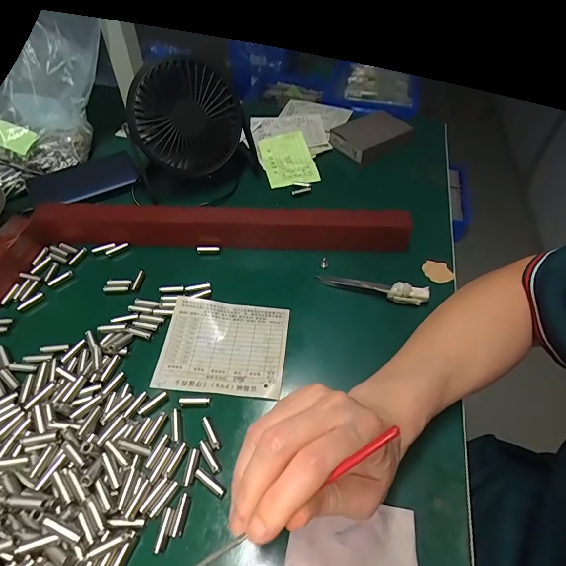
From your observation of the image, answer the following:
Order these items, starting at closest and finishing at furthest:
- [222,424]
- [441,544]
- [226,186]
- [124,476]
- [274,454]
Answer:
1. [274,454]
2. [441,544]
3. [124,476]
4. [222,424]
5. [226,186]

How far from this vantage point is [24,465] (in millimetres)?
257

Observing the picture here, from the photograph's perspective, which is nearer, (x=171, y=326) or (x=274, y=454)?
(x=274, y=454)

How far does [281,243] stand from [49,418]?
259 mm

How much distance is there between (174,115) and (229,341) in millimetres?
267

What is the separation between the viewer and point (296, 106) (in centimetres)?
60.3

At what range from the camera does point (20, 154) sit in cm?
44.9

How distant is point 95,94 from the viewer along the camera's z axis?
495mm

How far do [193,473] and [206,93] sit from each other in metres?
0.375

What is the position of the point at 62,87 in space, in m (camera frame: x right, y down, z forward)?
(-0.287, -0.254, 0.479)

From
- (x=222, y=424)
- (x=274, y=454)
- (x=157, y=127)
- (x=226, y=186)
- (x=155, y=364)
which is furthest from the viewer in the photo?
(x=226, y=186)

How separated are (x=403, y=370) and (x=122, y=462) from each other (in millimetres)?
209

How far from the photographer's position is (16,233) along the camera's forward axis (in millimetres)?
369

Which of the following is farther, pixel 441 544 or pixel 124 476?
pixel 124 476

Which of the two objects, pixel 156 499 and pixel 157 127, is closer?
pixel 156 499

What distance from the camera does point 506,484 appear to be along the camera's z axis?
0.365m

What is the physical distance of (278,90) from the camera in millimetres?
1427

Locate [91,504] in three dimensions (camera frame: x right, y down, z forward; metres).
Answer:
(-0.127, 0.146, 0.244)

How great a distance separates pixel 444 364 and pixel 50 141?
524 mm

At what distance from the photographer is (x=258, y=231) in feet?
1.288

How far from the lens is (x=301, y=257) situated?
40.4 cm

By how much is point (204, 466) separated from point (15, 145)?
0.440 meters

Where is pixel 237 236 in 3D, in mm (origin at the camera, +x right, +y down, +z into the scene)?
(-50, -51, 404)
